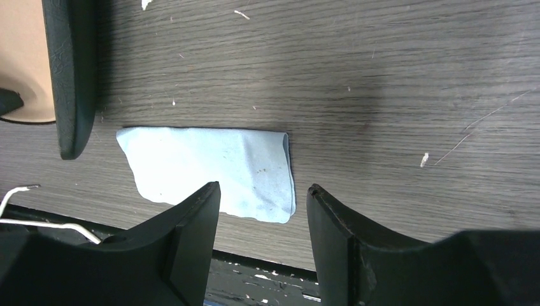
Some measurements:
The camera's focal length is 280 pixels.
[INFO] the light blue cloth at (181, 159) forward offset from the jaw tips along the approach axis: 0.049m.
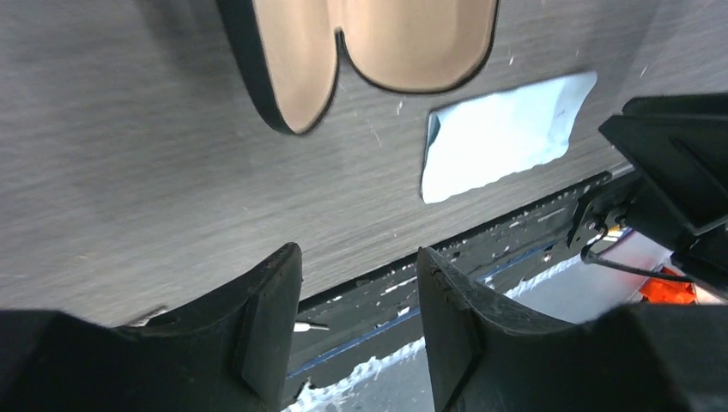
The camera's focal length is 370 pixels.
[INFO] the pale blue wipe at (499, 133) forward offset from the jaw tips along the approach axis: 0.112m.
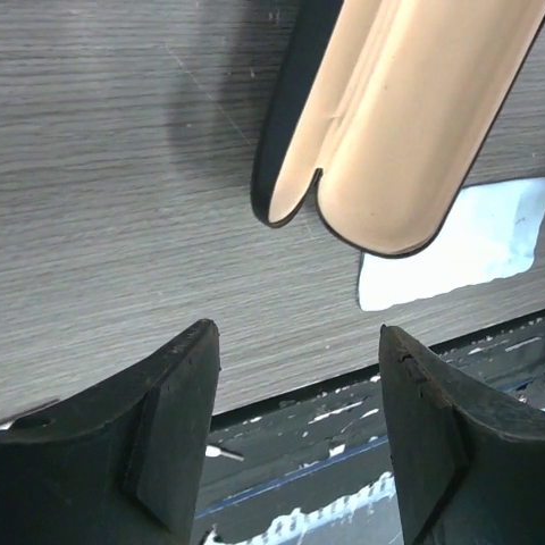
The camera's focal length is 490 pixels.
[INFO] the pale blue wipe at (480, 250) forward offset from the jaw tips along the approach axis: 0.128m.
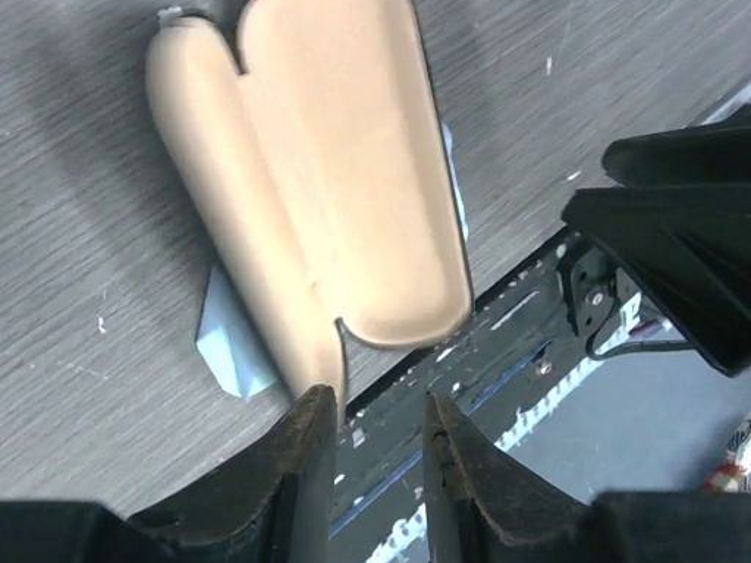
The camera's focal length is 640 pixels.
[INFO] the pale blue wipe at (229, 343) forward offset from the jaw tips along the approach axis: 0.080m.
